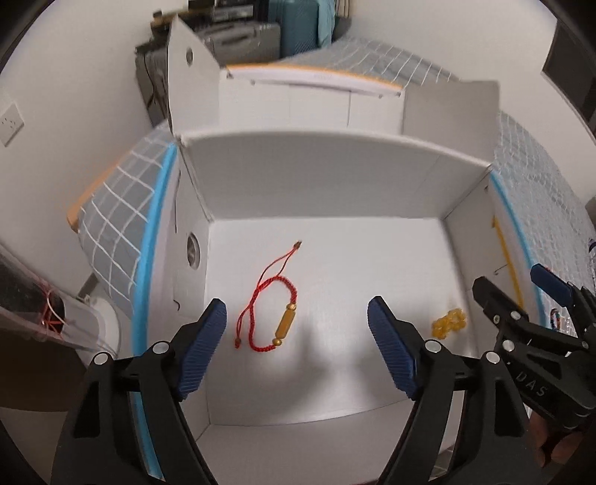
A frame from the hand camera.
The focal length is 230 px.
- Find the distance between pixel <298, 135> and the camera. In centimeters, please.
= 16
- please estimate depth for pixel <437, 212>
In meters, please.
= 0.28
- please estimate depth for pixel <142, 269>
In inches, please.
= 4
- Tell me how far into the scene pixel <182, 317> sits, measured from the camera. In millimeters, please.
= 152
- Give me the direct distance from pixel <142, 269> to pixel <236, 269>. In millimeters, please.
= 129
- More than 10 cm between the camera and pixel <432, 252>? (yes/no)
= yes
